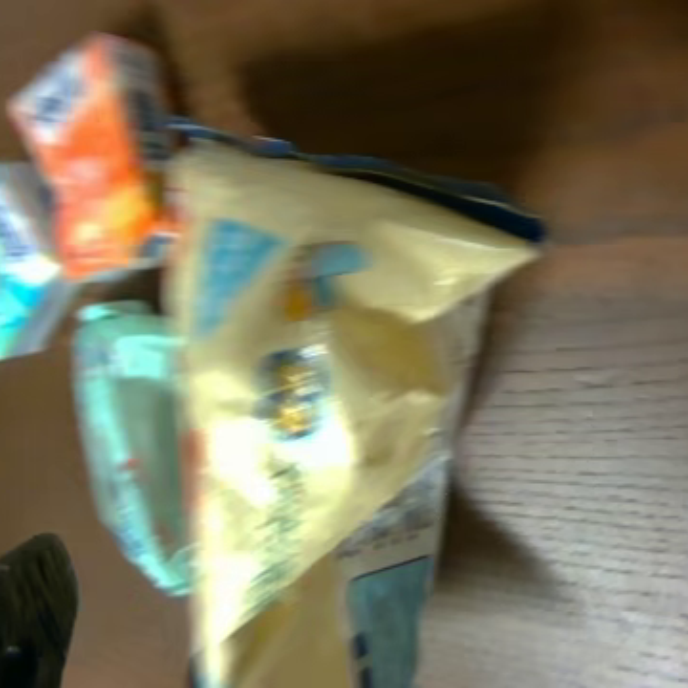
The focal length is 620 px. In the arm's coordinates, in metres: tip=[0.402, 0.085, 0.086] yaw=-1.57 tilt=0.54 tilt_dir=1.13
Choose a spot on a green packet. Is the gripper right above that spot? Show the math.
Green packet: pixel (125, 344)
Spot straight below the gripper: (535, 398)
Error right in the image ≈ -0.127 m
Error up in the image ≈ 0.009 m
Image right, in the arm's axes = (cos(yaw), sin(yaw)) = (cos(-1.57), sin(-1.57)) = (0.001, -1.000)
Image up, in the arm's axes = (-sin(yaw), cos(yaw)) = (1.000, 0.001)
Move = error right · image right + error up · image up = -0.127 · (0.001, -1.000) + 0.009 · (1.000, 0.001) = (0.009, 0.127) m
Target = tip + move = (0.402, 0.085) + (0.009, 0.127) = (0.411, 0.212) m
Distance to move = √(0.009² + 0.127²) = 0.127 m
Lined up (within 0.02 m)? 0.127 ≥ 0.02, so no
